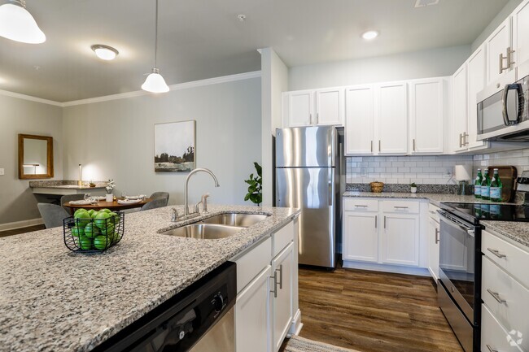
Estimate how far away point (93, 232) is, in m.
0.99
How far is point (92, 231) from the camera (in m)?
0.97
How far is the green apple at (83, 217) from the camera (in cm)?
96.7
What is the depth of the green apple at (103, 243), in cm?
99.1
